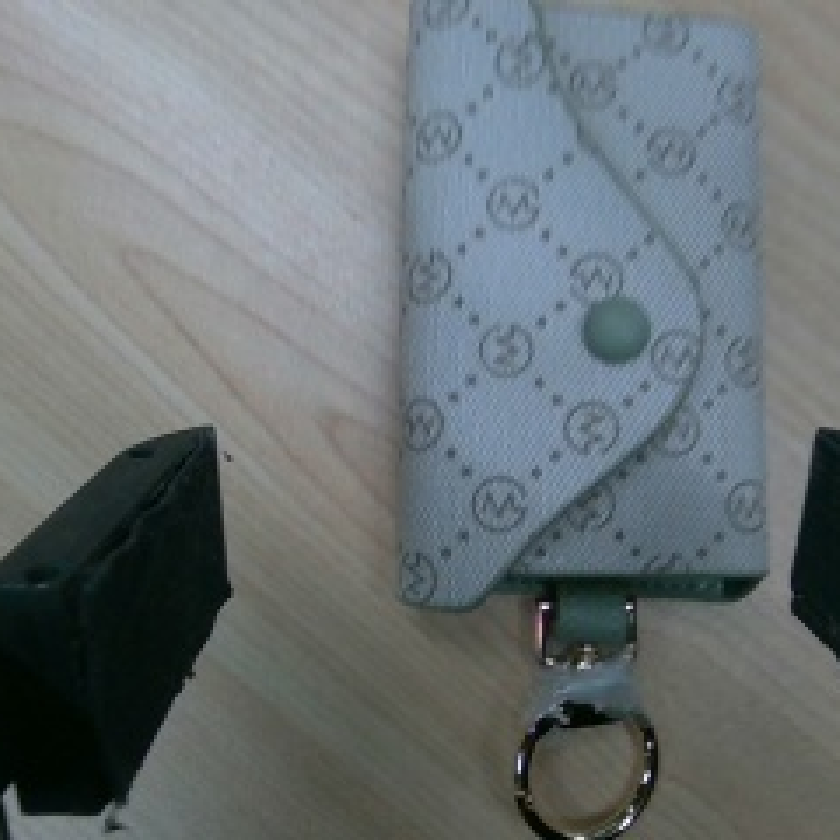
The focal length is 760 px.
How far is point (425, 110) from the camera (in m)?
0.128
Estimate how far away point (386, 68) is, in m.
0.149
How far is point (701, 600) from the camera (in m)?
0.137
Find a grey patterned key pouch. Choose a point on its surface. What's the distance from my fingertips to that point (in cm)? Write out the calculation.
Where the fingertips would meet: pixel (503, 463), depth ≈ 11.2 cm
Grey patterned key pouch: pixel (586, 348), depth ≈ 12.0 cm
Forward = object depth - fingertip depth = 12.0 - 11.2 = 0.8 cm
Right of the fingertips ≈ 1.4 cm
Down from the fingertips ≈ -1.8 cm
Total distance = √(forward² + right² + down²) = √(0.8² + 1.4² + (-1.8)²) = 2.4 cm
